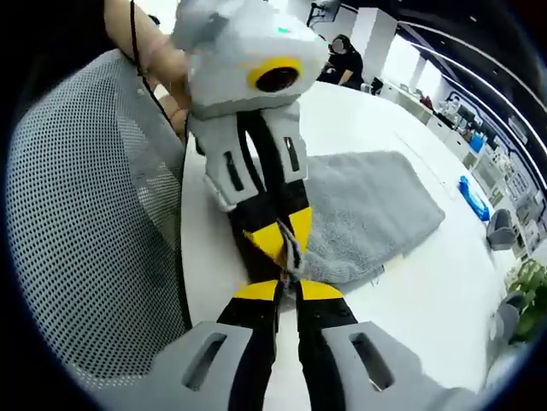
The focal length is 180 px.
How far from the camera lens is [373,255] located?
182 mm

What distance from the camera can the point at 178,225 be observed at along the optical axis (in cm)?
18.0

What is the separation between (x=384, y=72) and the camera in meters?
3.340

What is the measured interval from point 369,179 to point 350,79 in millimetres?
2062

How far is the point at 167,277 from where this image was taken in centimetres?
13.4

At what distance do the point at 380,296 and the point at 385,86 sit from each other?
11.668ft

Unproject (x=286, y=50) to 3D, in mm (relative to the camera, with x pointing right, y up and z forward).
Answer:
(1, 63, 57)

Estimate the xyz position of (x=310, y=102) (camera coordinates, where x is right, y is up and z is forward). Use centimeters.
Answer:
(7.8, 27.7, 46.0)

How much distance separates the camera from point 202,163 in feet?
0.750

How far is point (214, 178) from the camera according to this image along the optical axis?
10.9cm

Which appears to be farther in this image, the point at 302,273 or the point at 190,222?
the point at 190,222

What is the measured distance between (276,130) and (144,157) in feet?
0.484

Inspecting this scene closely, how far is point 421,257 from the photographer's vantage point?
191mm

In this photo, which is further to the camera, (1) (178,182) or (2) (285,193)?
(1) (178,182)

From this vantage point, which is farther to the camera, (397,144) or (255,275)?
(397,144)

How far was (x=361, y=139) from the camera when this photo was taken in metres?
0.366

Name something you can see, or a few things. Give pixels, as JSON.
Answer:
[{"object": "white table", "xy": [427, 317]}]

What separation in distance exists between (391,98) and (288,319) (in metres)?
3.452
